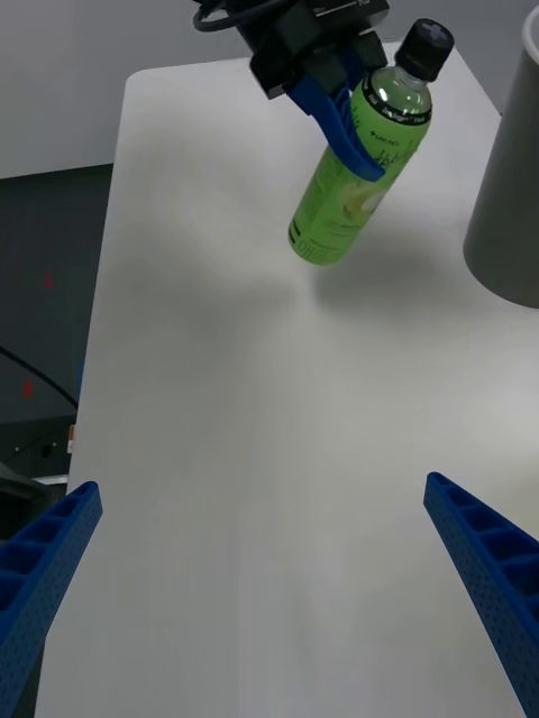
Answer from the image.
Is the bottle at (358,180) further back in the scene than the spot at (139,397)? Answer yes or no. no
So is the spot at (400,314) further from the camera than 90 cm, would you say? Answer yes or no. no
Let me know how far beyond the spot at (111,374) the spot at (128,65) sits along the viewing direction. roughly 105.7 cm
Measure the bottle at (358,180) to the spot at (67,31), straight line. roughly 155.3 cm
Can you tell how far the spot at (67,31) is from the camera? roughly 138.4 cm
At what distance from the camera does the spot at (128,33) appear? roughly 142.0 cm
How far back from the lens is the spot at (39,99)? roughly 153.9 cm
